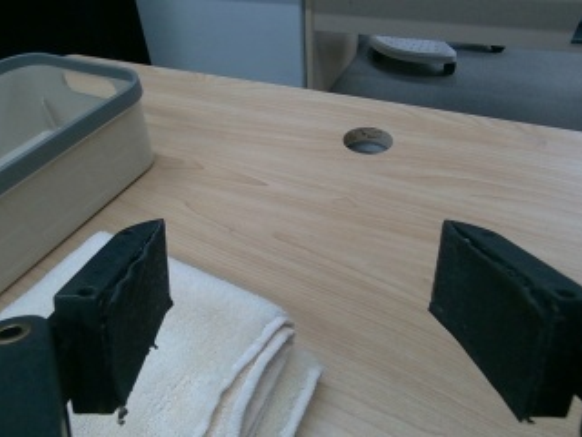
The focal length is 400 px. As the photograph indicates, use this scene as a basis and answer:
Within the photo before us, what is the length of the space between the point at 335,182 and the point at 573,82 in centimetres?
174.0

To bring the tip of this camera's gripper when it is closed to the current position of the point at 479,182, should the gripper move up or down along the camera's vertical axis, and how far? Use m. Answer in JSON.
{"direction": "up", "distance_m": 0.037}

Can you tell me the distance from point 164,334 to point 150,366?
19 millimetres

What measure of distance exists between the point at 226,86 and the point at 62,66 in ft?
0.650

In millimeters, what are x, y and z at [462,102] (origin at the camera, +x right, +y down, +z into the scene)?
(661, -447, 1565)

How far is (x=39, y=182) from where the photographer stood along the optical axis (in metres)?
0.276

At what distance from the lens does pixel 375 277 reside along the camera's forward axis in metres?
0.280

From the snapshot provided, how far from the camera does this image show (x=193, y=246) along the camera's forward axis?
310 millimetres

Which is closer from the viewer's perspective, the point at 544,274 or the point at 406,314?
the point at 544,274

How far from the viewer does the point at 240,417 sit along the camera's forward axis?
176 millimetres

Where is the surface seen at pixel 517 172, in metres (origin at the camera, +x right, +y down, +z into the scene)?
(0.198, -0.041, 0.358)

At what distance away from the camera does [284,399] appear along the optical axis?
19.9 centimetres

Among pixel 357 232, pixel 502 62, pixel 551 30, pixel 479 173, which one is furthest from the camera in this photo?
pixel 502 62

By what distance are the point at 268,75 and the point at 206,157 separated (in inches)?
49.67

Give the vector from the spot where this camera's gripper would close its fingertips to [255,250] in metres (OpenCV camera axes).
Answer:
(-0.029, 0.018, 0.191)

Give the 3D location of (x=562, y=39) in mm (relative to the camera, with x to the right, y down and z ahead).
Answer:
(756, -500, 1144)

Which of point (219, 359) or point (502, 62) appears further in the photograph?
point (502, 62)

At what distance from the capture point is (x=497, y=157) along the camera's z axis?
14.71 inches

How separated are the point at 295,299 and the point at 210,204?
0.125 metres

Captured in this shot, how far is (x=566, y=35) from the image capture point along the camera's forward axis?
3.726ft

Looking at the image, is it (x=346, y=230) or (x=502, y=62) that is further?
(x=502, y=62)

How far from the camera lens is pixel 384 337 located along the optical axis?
0.812ft

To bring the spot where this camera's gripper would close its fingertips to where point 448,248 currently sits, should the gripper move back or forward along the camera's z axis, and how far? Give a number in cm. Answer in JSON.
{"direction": "back", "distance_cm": 2.2}

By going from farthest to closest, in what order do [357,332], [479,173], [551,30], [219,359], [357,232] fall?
[551,30], [479,173], [357,232], [357,332], [219,359]

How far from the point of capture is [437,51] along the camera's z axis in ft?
5.612

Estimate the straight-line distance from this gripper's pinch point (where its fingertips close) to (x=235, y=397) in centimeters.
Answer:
10.6

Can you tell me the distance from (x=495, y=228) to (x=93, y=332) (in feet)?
1.021
